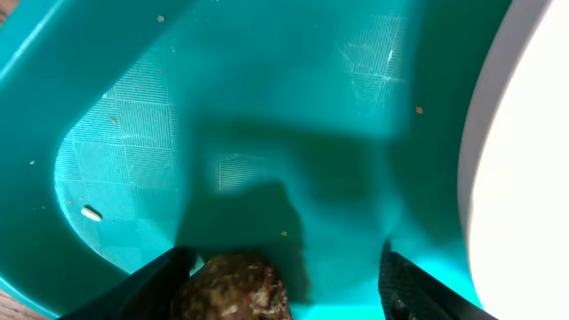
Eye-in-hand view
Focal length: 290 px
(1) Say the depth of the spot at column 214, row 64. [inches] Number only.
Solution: 2.7
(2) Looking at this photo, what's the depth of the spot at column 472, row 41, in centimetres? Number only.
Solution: 6.5
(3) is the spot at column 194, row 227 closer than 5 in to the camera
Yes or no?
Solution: Yes.
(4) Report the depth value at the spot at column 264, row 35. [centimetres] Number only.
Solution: 6.5
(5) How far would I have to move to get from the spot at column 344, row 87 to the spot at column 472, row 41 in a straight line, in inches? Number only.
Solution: 1.2
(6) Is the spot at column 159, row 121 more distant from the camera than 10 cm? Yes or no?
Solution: No.
